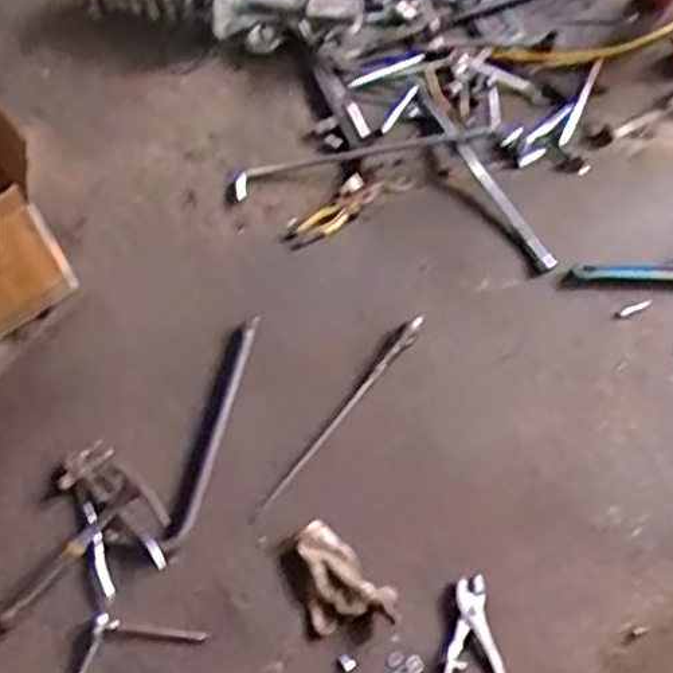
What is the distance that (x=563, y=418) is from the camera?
4.697 ft

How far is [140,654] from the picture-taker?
1.281 meters

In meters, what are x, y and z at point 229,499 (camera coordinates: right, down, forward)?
(-0.173, 0.262, 1.357)

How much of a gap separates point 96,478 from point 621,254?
1.030 metres

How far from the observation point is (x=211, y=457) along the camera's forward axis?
1380 millimetres

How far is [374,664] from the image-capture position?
1.288 m

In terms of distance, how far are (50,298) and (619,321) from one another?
1021mm

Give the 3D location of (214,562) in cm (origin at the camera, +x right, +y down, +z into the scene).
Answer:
(-19.2, 35.5, 132.8)

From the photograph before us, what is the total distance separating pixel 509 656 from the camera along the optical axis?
128.9cm

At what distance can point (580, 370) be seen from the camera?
1.465 meters

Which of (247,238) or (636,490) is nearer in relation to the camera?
(636,490)

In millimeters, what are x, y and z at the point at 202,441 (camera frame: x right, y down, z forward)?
(-227, 177, 1419)

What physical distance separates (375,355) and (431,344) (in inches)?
4.03

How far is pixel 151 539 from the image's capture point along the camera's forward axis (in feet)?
4.370

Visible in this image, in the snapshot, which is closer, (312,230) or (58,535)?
(58,535)

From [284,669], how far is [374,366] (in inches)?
19.86

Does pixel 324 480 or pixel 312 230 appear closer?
pixel 324 480

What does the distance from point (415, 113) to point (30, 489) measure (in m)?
0.985

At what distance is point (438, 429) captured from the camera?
4.664 ft

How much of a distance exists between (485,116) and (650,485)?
0.757 metres

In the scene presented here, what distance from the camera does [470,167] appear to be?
1.594 meters
